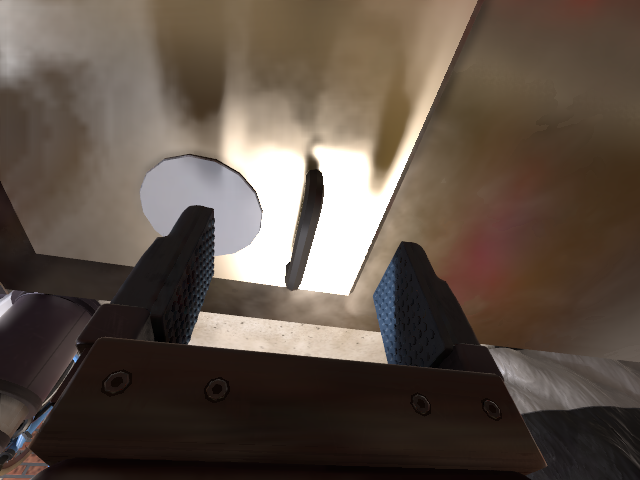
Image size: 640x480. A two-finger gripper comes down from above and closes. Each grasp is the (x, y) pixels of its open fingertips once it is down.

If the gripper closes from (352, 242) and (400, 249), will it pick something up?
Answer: No

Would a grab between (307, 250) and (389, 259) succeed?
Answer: No

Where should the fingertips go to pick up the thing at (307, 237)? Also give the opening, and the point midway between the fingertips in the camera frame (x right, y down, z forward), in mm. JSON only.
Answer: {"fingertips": [[275, 224], [328, 233]], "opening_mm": 33, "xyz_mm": [-11, -6, 175]}

